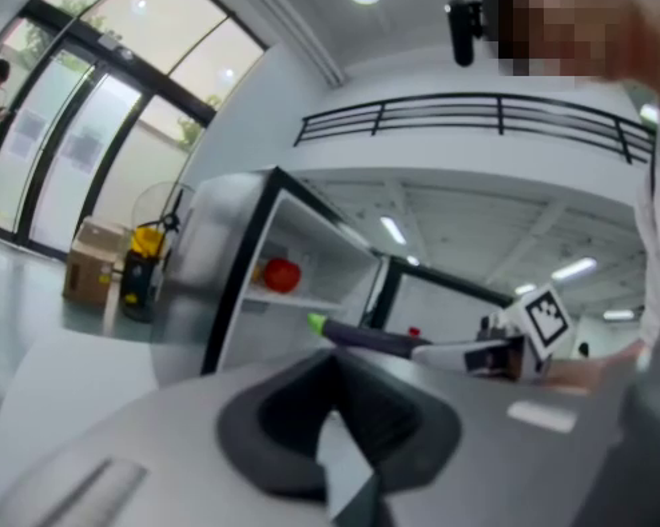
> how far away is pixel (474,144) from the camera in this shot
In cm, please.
Roughly 146.7 centimetres from the viewpoint.
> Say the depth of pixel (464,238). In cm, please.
I'd say 321.4 centimetres.
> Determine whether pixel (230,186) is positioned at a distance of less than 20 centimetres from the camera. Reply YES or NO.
NO
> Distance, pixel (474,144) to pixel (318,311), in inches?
~81.6 inches
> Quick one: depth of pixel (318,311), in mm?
I'd estimate 594 millimetres.
